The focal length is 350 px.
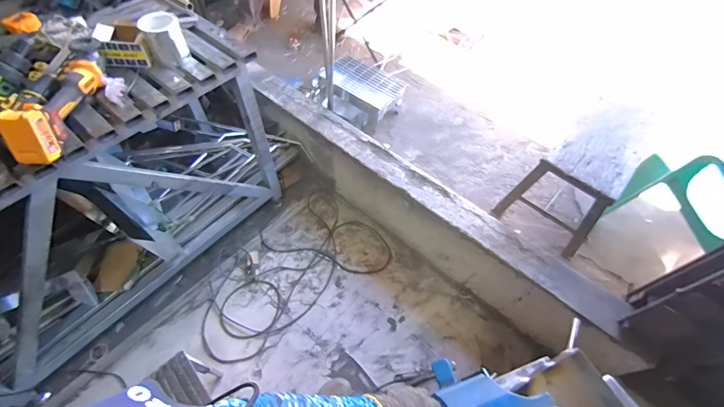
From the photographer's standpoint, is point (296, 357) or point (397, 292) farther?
point (397, 292)

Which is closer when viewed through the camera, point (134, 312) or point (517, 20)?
point (134, 312)

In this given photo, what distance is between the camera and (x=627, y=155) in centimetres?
115.7

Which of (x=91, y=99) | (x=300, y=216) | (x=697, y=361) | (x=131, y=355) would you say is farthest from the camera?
(x=300, y=216)

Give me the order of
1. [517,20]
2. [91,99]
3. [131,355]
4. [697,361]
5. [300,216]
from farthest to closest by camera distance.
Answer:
[517,20] > [300,216] > [131,355] > [697,361] > [91,99]

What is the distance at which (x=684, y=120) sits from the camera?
5.818 ft

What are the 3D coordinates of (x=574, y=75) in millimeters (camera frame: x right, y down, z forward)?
(1261, -763, 2066)

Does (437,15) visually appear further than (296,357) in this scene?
Yes

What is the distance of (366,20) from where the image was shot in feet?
6.731

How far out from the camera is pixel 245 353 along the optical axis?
1.375 metres

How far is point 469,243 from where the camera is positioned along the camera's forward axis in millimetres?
1324

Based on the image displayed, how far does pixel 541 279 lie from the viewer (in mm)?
1201

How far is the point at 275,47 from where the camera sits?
2.026m

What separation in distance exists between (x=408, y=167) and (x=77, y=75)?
110.4cm

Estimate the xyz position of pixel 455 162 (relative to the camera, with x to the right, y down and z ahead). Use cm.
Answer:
(44.0, -19.2, 163.8)

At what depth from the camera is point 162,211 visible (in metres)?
1.486

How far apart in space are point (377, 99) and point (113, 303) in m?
1.376

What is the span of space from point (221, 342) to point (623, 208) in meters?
1.810

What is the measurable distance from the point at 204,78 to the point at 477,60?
5.772ft

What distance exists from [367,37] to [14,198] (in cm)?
181.0

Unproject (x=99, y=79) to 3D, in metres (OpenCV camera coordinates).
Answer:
(-0.700, -0.331, 0.928)

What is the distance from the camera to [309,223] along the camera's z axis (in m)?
1.741

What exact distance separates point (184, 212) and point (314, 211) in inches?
23.17
